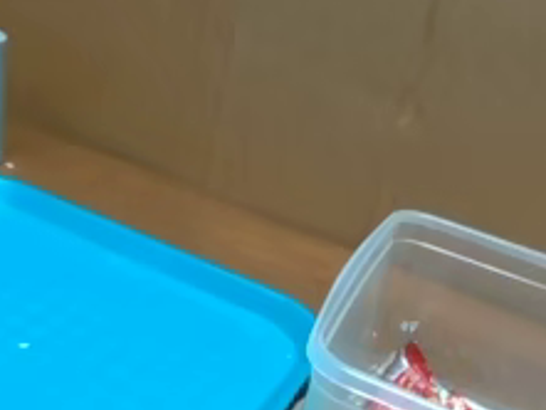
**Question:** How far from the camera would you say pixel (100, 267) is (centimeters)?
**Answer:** Approximately 51.9 cm.

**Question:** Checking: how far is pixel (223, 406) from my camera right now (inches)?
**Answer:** Estimated at 16.4 in.

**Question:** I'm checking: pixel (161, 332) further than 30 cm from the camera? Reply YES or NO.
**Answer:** YES

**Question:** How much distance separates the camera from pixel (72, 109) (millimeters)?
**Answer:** About 728 mm from the camera.

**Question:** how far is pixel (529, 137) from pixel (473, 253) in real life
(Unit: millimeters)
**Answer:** About 182 mm, straight-line.

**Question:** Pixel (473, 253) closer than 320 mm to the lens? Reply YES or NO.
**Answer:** NO

